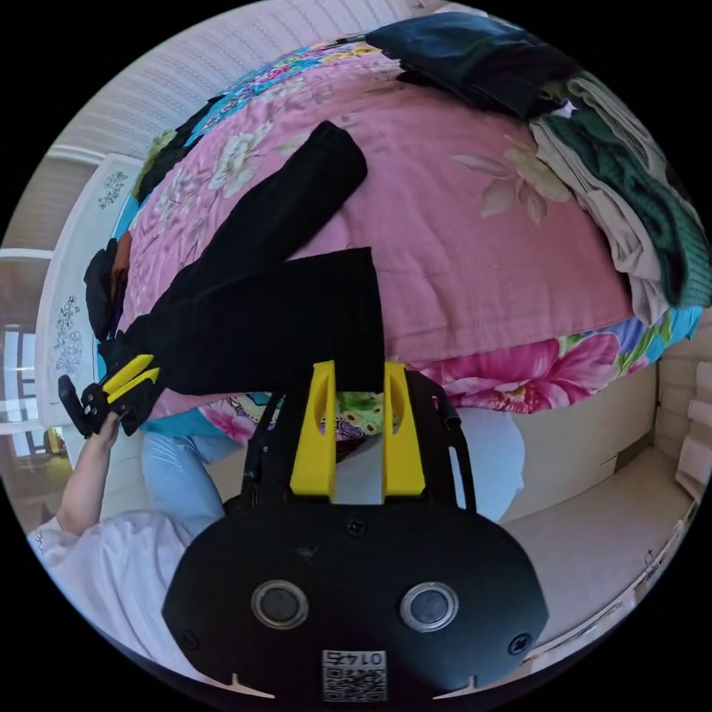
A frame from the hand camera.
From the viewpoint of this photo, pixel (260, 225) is 0.156 meters away.
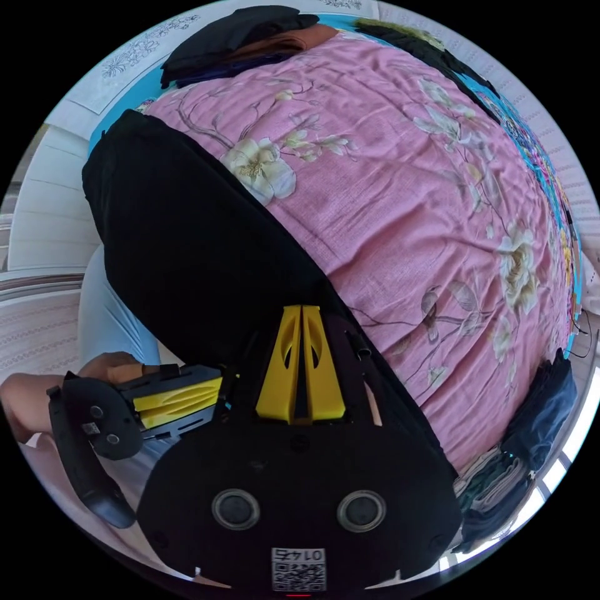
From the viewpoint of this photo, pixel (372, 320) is 0.150 meters away.
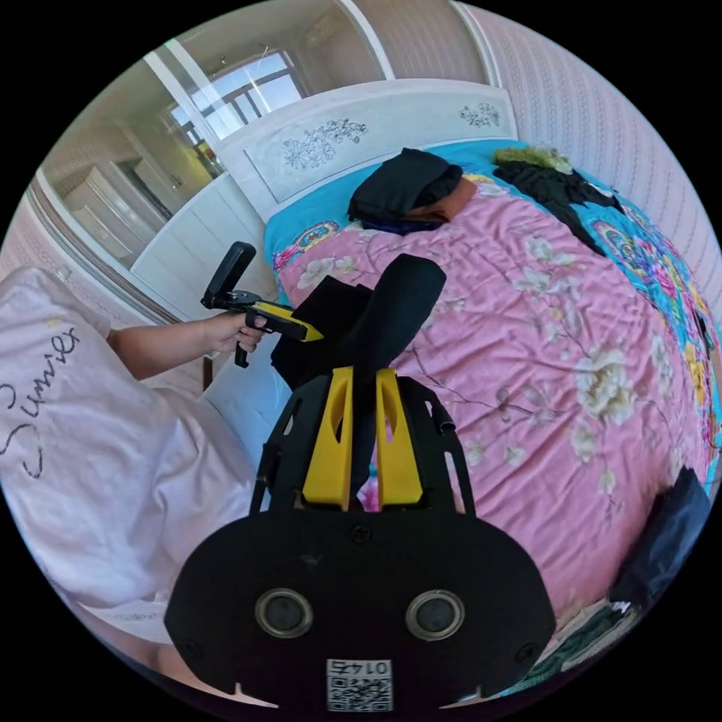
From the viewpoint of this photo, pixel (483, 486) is 0.238 meters away.
